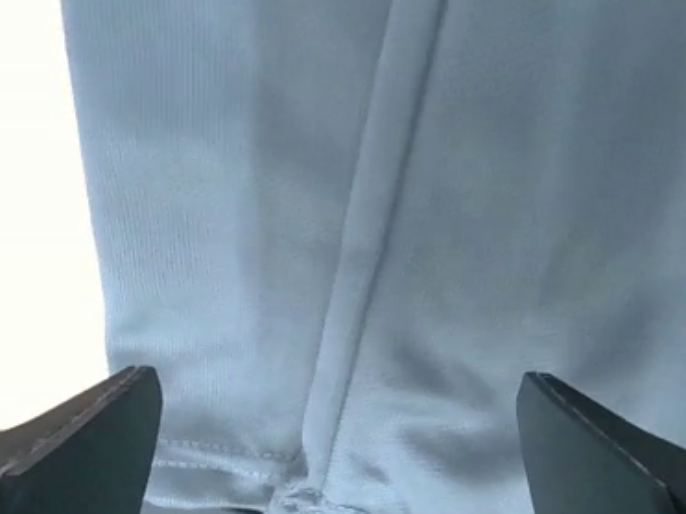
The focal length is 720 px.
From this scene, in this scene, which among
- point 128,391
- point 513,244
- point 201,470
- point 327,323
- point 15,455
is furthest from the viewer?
point 201,470

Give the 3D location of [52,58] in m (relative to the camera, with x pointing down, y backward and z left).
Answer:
(-0.051, -0.190, 0.075)

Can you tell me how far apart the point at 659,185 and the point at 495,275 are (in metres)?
0.041

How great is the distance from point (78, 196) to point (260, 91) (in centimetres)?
6.9

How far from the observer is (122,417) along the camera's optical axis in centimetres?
12.8

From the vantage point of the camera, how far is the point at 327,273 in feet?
0.614

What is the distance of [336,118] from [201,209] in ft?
0.156

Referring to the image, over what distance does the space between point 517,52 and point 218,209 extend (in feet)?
0.280

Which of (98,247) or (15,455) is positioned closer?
(15,455)

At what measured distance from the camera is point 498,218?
0.164 meters

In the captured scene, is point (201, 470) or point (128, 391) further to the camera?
point (201, 470)

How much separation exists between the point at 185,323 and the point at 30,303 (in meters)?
0.059

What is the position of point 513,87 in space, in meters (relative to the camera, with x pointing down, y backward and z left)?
(-0.035, -0.151, -0.035)

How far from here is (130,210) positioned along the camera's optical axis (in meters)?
0.202

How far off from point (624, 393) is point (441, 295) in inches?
1.95

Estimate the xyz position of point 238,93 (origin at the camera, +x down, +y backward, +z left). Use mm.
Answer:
(-39, -175, 25)

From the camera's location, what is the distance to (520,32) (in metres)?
0.147

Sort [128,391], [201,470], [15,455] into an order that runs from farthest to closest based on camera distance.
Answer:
[201,470] → [128,391] → [15,455]

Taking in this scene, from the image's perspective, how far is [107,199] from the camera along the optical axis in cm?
20.3

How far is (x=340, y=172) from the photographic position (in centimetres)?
17.4

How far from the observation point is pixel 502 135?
15.6 centimetres

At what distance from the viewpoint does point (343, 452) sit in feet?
0.691
